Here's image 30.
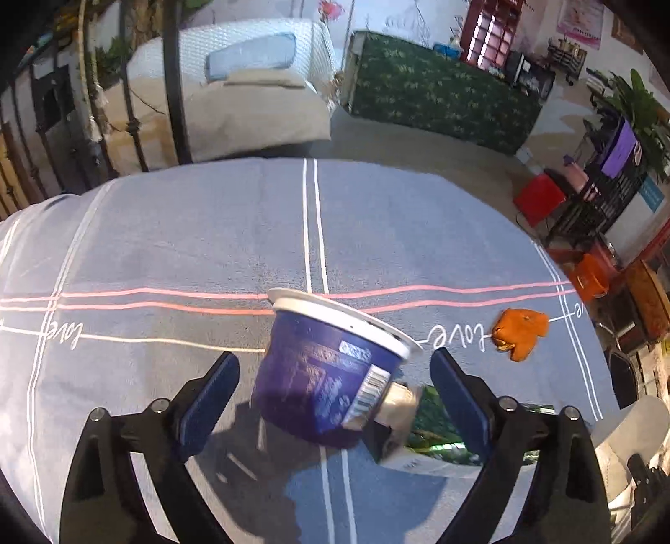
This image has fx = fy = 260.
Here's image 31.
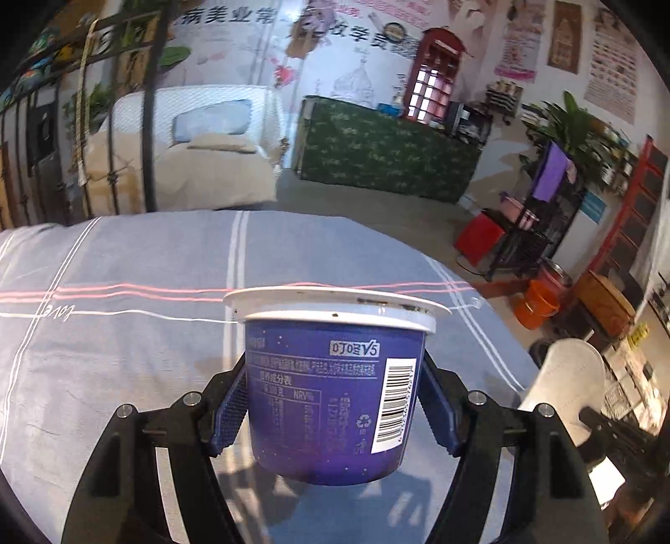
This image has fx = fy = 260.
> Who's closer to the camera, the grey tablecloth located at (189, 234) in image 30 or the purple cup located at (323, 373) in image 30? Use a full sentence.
Of the grey tablecloth located at (189, 234) in image 30 and the purple cup located at (323, 373) in image 30, the lower depth value goes to the purple cup.
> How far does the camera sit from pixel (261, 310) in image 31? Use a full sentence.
The distance from the camera to pixel (261, 310) in image 31 is 8.0 cm.
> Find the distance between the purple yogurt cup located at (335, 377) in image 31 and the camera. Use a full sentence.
The z-distance from the camera to the purple yogurt cup located at (335, 377) in image 31 is 7.2 cm.
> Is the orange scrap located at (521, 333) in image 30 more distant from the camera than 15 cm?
Yes.
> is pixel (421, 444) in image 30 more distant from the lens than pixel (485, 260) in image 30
No.
